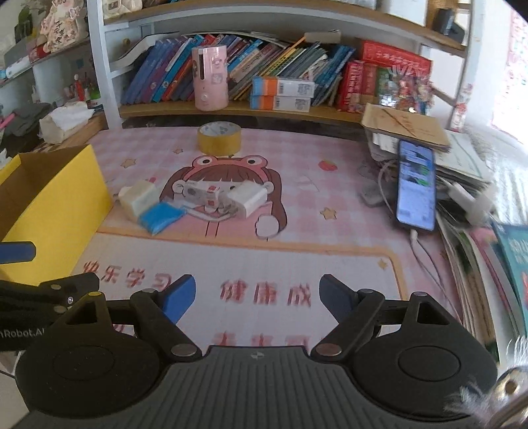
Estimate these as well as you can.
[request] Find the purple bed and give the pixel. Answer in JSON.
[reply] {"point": null}
